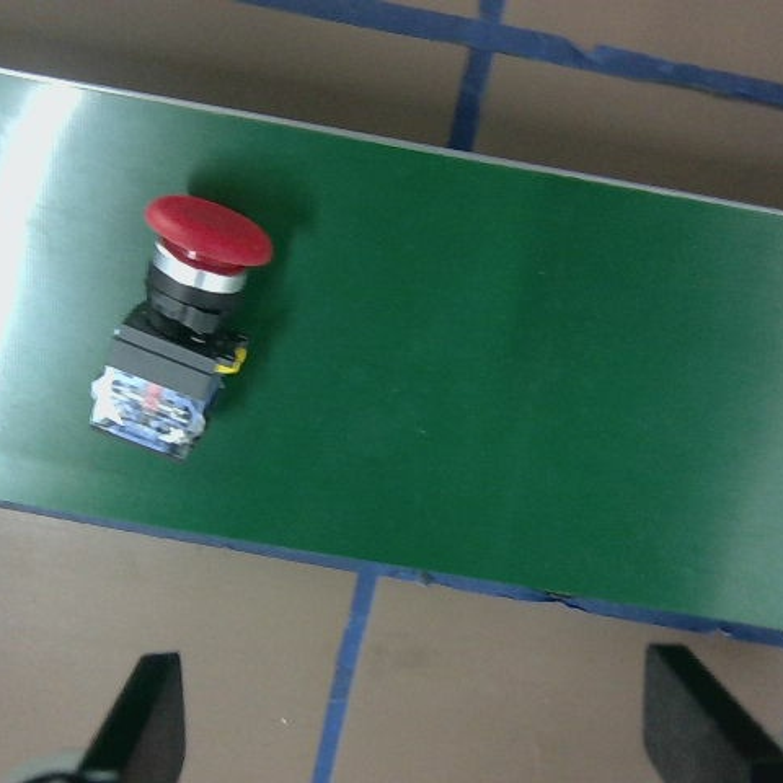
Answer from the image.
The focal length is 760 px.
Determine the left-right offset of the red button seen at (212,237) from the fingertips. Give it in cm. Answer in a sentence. For the fingers to line up with the red button seen at (212,237), the hand should shift 5.4 cm left.
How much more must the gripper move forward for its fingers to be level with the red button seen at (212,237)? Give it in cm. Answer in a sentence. In the gripper's forward direction, the gap from the tips to the red button seen at (212,237) measures 7.7 cm.
